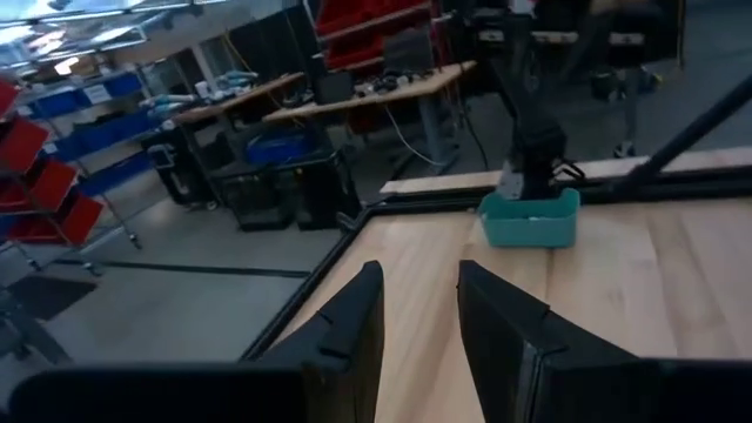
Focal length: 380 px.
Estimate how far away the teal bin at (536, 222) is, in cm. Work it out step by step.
Actual size ≈ 14.6 cm
Edge pixels: (479, 217), (576, 217)
Size in the image = 576 - 479 = 97 px
Distance from the camera = focal length × actual size / size in the image = 380 × 14.6 / 97 = 57.2 cm
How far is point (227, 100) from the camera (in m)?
3.59
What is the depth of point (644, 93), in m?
3.32
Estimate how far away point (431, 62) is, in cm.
308.6
